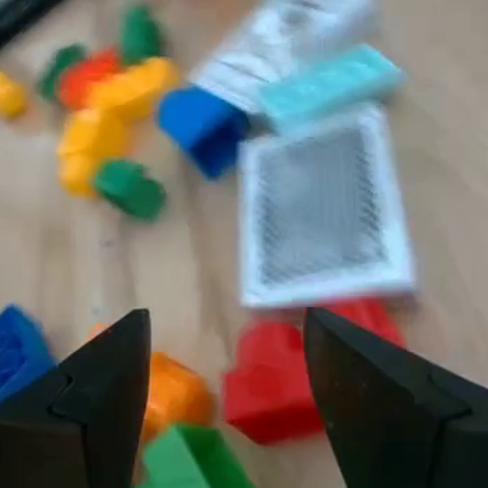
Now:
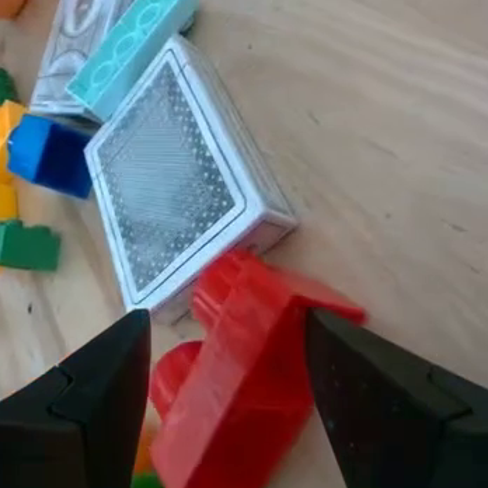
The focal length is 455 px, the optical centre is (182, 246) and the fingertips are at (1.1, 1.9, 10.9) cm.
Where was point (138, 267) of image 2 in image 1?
[266, 265]
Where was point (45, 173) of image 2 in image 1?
[197, 147]
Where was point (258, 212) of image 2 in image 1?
[405, 277]
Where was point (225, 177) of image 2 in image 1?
[383, 236]
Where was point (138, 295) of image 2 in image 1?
[257, 287]
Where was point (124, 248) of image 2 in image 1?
[256, 244]
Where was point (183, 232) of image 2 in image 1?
[324, 258]
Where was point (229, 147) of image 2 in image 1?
[395, 216]
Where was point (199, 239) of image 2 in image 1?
[338, 270]
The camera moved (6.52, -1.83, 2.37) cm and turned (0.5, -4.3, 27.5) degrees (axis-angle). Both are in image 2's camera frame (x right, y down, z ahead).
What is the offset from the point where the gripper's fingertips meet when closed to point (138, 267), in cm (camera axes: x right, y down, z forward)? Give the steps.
Match in image 1: (266, 265)
Lens distortion: small
With the camera's turn undone = (266, 265) rotated by (-0.5, 4.3, -27.5) degrees = (301, 219)
Shift in x = 301 - 138 = 163 px
Pixels from centre = 301 - 182 = 119 px
Depth = (focal length * move right - pixels from centre * move ahead) / shift = (455 * 6.52 - 119 * 2.37) / 163 = (2966.6 - 282.03) / 163 = 2684.57 / 163 = 16.5 cm
Right of the camera = (x - centre x) * depth / focal length = (138 - 182) * 16.5 / 455 = -1.6 cm
Down from the camera = (y - centre y) * depth / focal length = (267 - 246) * 16.5 / 455 = 0.8 cm
From the fingertips = (right, down, depth) - fingertips = (-1.6, 0.8, 16.5) - (1.1, 1.9, 10.9) = (-2.7, -1.1, 5.6) cm
Between the fingers? no
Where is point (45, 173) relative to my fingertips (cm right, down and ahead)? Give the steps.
Match in image 1: (197, 147)
Lens distortion: small
With the camera's turn undone = (197, 147) rotated by (-0.5, 4.3, -27.5) degrees = (183, 147)
Shift in x = 183 - 45 = 138 px
Pixels from centre = 183 - 182 = 1 px
Depth = (focal length * move right - pixels from centre * move ahead) / shift = (455 * 6.52 - 1 * 2.37) / 138 = (2966.6 - 2.37) / 138 = 2964.23 / 138 = 21.5 cm
Right of the camera = (x - centre x) * depth / focal length = (45 - 182) * 21.5 / 455 = -6.5 cm
Down from the camera = (y - centre y) * depth / focal length = (173 - 246) * 21.5 / 455 = -3.4 cm
From the fingertips = (right, down, depth) - fingertips = (-6.5, -3.4, 21.5) - (1.1, 1.9, 10.9) = (-7.6, -5.3, 10.6) cm
Between the fingers? no
